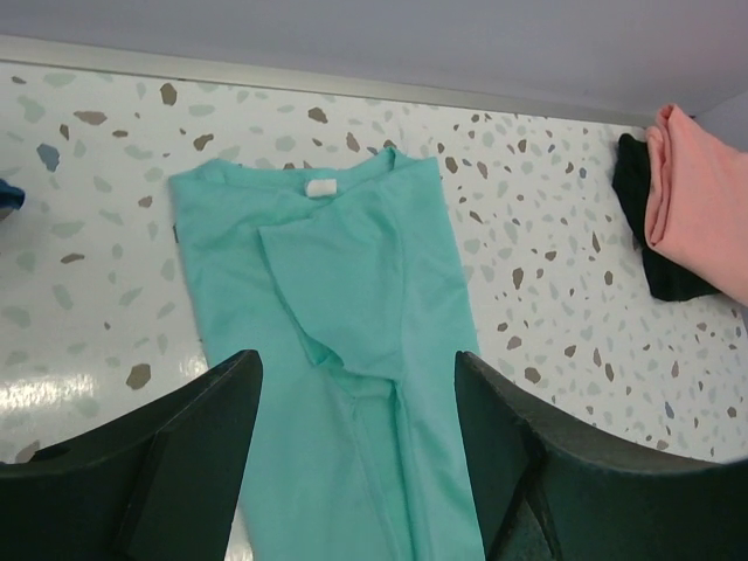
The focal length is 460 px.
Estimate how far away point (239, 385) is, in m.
0.123
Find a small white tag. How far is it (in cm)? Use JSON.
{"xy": [318, 187], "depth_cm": 41.1}
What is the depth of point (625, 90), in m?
0.595
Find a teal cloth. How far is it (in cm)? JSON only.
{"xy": [341, 285], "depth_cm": 40.0}
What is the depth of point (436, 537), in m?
0.384
